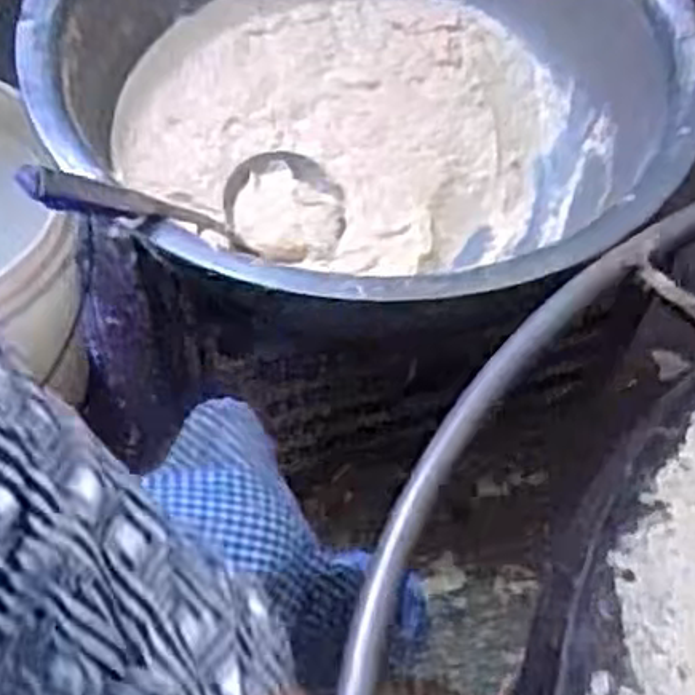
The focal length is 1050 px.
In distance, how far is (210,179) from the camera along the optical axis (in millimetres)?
925

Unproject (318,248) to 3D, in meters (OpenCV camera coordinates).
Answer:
(-0.025, -0.080, 0.889)

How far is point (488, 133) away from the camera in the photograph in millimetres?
973

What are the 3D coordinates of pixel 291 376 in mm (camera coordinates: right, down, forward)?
(-49, 27, 902)

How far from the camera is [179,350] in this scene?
88.2 centimetres

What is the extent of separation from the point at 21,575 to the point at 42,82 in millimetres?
640

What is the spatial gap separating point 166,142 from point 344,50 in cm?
19.4

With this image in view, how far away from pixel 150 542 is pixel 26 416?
2.09 inches

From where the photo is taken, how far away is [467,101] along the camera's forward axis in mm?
994

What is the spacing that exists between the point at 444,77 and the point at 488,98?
4.6cm

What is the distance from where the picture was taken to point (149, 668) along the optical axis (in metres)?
0.29

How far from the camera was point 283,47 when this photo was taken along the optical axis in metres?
1.00

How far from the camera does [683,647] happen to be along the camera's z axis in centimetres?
42.6

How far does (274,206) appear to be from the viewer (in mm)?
907

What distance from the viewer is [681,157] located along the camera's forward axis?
805 millimetres

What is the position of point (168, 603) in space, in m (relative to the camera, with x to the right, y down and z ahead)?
(-0.054, 0.077, 0.307)

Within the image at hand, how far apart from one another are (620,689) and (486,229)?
582mm
